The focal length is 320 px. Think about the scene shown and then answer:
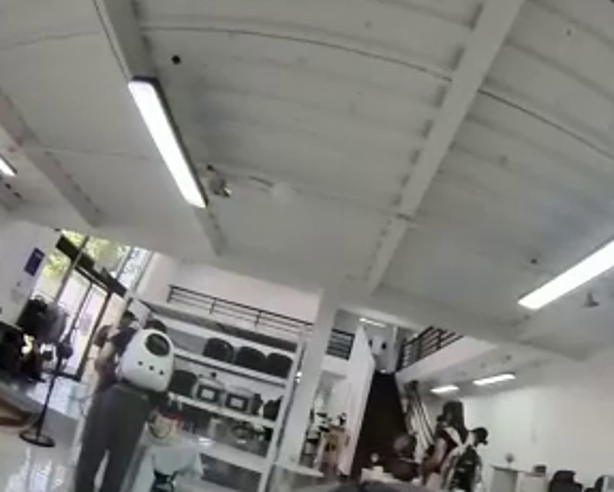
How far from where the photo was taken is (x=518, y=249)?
2447 millimetres

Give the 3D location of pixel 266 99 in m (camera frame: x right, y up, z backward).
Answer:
(-0.275, 0.963, -2.134)

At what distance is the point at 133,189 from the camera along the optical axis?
3.566 meters

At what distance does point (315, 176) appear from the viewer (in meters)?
2.622

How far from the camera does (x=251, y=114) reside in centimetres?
228.0

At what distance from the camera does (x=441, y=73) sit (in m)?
1.599

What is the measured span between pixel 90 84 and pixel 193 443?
309.0 cm

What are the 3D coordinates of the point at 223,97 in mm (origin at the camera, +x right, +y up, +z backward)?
(-573, 1023, -2211)

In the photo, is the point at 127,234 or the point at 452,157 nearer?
the point at 452,157

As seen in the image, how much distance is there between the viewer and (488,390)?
5.235 metres

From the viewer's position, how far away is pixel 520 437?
3.913 metres

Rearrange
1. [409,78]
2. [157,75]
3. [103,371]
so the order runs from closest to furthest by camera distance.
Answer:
[409,78], [103,371], [157,75]

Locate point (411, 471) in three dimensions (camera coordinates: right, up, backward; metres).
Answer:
(0.959, -2.099, -2.422)

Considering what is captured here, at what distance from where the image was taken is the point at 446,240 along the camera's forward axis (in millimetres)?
2744

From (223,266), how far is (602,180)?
391.3cm

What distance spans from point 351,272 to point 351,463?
3.313 m

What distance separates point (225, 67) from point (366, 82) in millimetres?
873

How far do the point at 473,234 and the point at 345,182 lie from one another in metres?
1.148

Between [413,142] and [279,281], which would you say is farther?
[279,281]

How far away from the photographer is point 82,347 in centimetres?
599.0

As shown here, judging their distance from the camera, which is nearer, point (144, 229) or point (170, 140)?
point (170, 140)

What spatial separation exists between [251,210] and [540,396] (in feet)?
16.315

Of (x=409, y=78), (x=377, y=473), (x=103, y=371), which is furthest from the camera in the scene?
(x=377, y=473)
